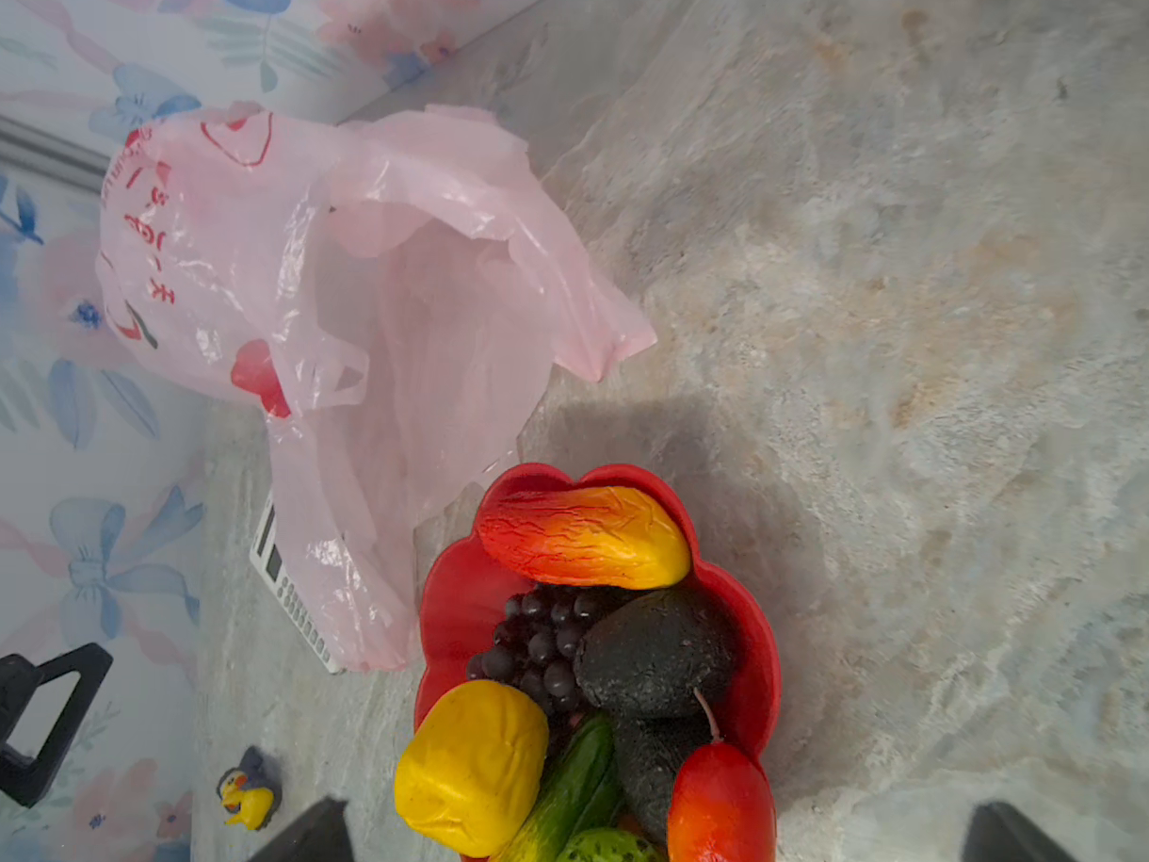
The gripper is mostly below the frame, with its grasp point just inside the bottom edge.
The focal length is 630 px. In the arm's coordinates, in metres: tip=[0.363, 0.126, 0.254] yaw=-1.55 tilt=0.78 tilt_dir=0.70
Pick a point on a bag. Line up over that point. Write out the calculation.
Bag: at (291, 277)
Going straight down, the gripper lands at: (921, 641)
Gap right in the picture ≈ -0.227 m
Gap up in the picture ≈ 0.153 m
Picture right, in the arm's axes = (cos(yaw), sin(yaw)) = (cos(-1.55), sin(-1.55)) = (0.021, -1.000)
Picture up, in the arm's axes = (-sin(yaw), cos(yaw)) = (1.000, 0.021)
Move = gap right × picture right + gap up × picture up = -0.227 × (0.021, -1.000) + 0.153 × (1.000, 0.021) = (0.148, 0.230) m
Goal = tip + move = (0.363, 0.126) + (0.148, 0.230) = (0.511, 0.356) m
Length of the move = √(0.148² + 0.230²) = 0.274 m
Lined up before the move (within 0.02 m)? 0.274 ≥ 0.02, so no
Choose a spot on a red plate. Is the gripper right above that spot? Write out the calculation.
Red plate: at (474, 583)
Going straight down, the gripper lands at: (921, 641)
Gap right in the picture ≈ -0.269 m
Gap up in the picture ≈ 0.021 m
Picture right, in the arm's axes = (cos(yaw), sin(yaw)) = (cos(-1.55), sin(-1.55)) = (0.021, -1.000)
Picture up, in the arm's axes = (-sin(yaw), cos(yaw)) = (1.000, 0.021)
Move = gap right × picture right + gap up × picture up = -0.269 × (0.021, -1.000) + 0.021 × (1.000, 0.021) = (0.015, 0.269) m
Goal = tip + move = (0.363, 0.126) + (0.015, 0.269) = (0.378, 0.395) m
Length of the move = √(0.015² + 0.269²) = 0.269 m
Lined up (within 0.02 m)? 0.269 ≥ 0.02, so no
